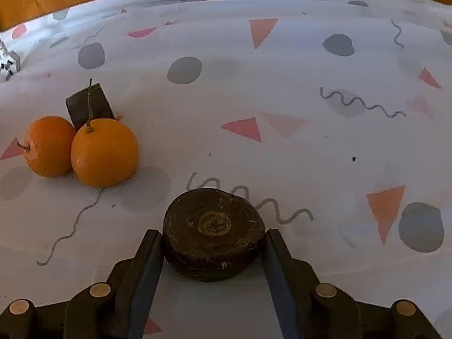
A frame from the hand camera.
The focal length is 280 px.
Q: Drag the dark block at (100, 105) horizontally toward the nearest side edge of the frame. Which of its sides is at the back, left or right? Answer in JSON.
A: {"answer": "right"}
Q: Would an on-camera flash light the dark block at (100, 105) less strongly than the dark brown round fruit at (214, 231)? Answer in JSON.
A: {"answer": "yes"}
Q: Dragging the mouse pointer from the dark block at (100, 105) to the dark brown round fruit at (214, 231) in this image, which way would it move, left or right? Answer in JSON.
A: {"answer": "right"}
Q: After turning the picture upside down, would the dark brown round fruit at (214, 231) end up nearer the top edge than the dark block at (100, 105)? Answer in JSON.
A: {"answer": "yes"}
